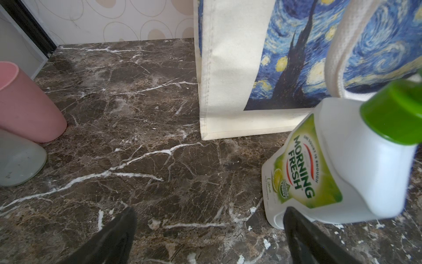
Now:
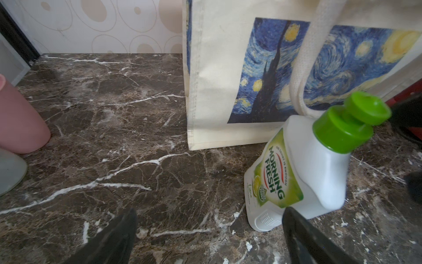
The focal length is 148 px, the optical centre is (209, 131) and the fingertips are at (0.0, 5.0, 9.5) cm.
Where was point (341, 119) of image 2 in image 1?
[410, 97]
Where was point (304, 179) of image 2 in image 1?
[344, 176]
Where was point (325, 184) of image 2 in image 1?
[377, 184]
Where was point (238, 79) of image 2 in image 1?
[259, 58]
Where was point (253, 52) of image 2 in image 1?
[278, 21]
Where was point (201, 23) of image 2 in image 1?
out of view
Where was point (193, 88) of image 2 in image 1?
[205, 69]
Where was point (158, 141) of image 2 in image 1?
[169, 130]
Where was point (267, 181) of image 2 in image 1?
[291, 175]
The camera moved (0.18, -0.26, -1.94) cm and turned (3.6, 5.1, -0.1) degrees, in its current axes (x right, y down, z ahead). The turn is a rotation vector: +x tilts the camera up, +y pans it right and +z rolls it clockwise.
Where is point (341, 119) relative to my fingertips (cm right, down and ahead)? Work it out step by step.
Same point in image 1: (410, 97)
Lens distortion: small
Corrected for the turn = (410, 97) rotated by (-3.6, -5.1, 0.1) degrees = (375, 110)
Parallax in x = 375 − 341 = 34 px
Pixels from centre = 375 − 209 = 166 px
Depth = (focal length × move right − pixels from centre × move ahead) ÷ parallax = (148 × 0.18 − 166 × (-1.94)) ÷ 34 = (26.64 − (-322.04)) ÷ 34 = 348.68 ÷ 34 = 10.3 cm
Right of the camera = (x − centre x) × depth ÷ focal length = (341 − 209) × 10.3 ÷ 148 = 9.2 cm
Down from the camera = (y − centre y) × depth ÷ focal length = (119 − 131) × 10.3 ÷ 148 = -0.8 cm
From the fingertips = (right, down, depth) − fingertips = (9.2, -0.8, 10.3) − (0.0, 5.0, 9.5) = (9.2, -5.8, 0.8) cm
Between the fingers? no
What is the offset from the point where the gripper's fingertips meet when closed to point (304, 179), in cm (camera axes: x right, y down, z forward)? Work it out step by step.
Same point in image 1: (344, 176)
Lens distortion: small
Corrected for the turn = (344, 176) rotated by (-3.6, -5.1, 0.1) degrees = (324, 183)
Parallax in x = 324 − 304 = 20 px
Pixels from centre = 324 − 209 = 115 px
Depth = (focal length × move right − pixels from centre × move ahead) ÷ parallax = (148 × 0.18 − 115 × (-1.94)) ÷ 20 = (26.64 − (-223.1)) ÷ 20 = 249.74 ÷ 20 = 12.5 cm
Right of the camera ≈ 8.0 cm
Down from the camera ≈ 3.8 cm
From the fingertips = (right, down, depth) − fingertips = (8.0, 3.8, 12.5) − (0.0, 5.0, 9.5) = (8.0, -1.2, 3.0) cm
Between the fingers? no
